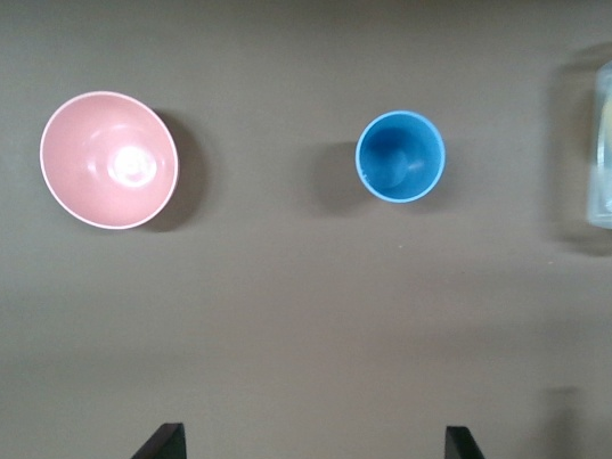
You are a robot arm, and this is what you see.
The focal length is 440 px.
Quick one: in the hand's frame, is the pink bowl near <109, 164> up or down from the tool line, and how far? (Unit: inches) Up 5.7 inches.
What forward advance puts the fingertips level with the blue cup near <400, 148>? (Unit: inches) Approximately 14.3 inches.
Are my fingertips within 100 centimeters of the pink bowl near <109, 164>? Yes.
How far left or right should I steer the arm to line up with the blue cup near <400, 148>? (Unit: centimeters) Right 7.3 centimeters.
